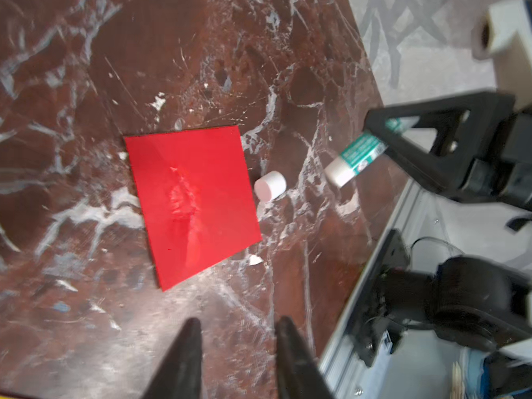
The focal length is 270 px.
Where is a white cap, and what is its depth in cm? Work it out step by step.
Pixel: (270, 184)
Opposite edges: (256, 195), (284, 177)
Size in the image = √((284 − 256)² + (195 − 177)²) = 33 px
Physical size ≈ 3.2 cm
Distance from the camera = focal length × physical size ÷ size in the image = 270 × 3.2 ÷ 33 = 26.2 cm
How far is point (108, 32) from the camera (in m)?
0.20
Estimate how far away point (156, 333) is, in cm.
19.6
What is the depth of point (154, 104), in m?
0.21
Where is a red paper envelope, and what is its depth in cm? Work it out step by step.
Pixel: (189, 166)
Opposite edges: (181, 131), (211, 265)
Size in the image = √((211 − 181)² + (265 − 131)²) = 137 px
Physical size ≈ 11.0 cm
Distance from the camera = focal length × physical size ÷ size in the image = 270 × 11.0 ÷ 137 = 21.7 cm
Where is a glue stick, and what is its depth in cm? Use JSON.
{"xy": [362, 151], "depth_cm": 22.6}
